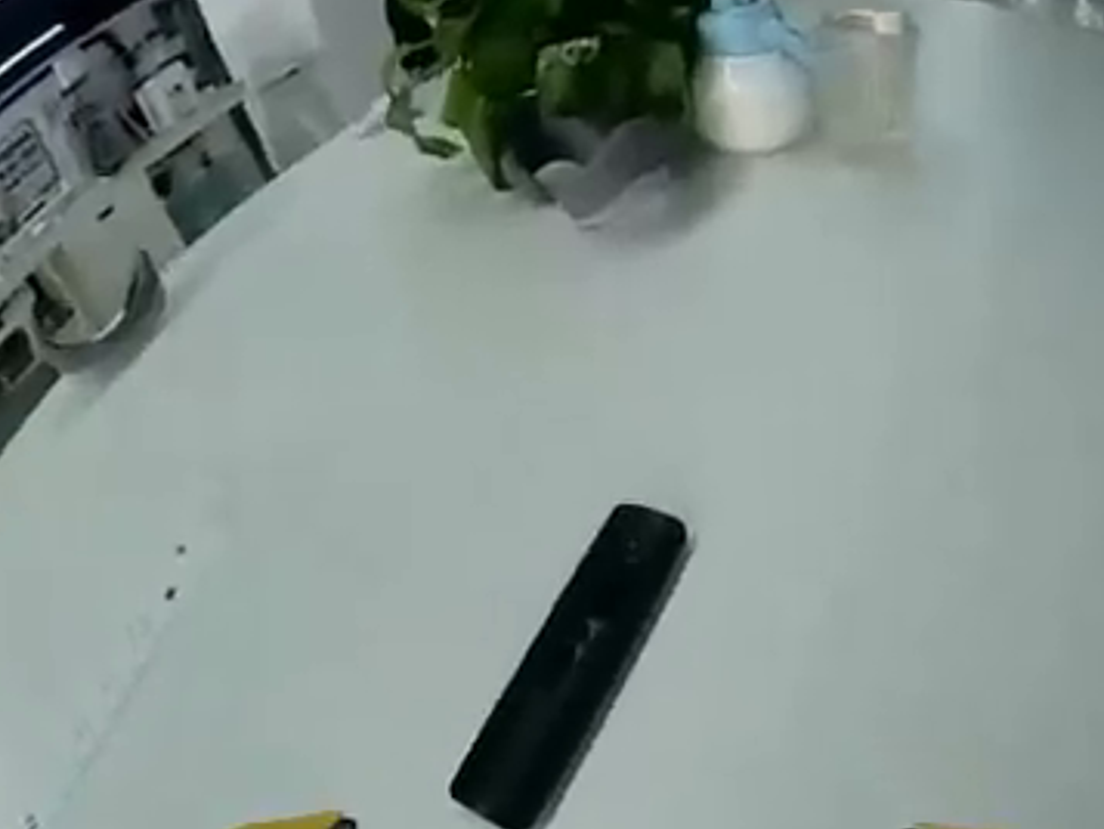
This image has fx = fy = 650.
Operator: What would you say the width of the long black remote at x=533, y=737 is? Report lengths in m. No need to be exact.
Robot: 0.04 metres.
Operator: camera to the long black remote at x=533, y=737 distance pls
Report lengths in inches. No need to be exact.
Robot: 10 inches.
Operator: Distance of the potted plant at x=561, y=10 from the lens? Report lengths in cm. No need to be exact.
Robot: 40 centimetres.
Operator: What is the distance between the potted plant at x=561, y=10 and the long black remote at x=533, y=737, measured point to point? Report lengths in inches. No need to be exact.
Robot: 20 inches.
